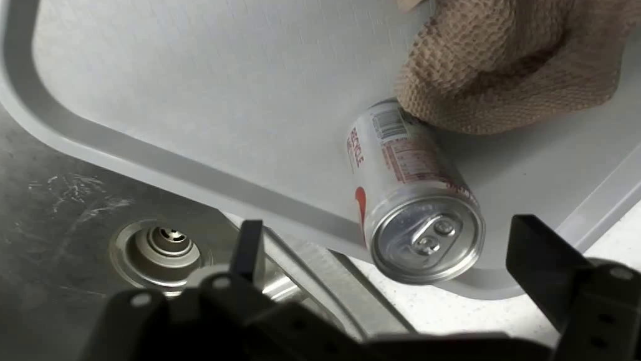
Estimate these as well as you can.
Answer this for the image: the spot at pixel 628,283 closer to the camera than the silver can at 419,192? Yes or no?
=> yes
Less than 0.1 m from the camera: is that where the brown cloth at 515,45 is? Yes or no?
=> no
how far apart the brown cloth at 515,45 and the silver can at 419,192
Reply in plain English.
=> The direct distance between the brown cloth at 515,45 and the silver can at 419,192 works out to 0.093 m.
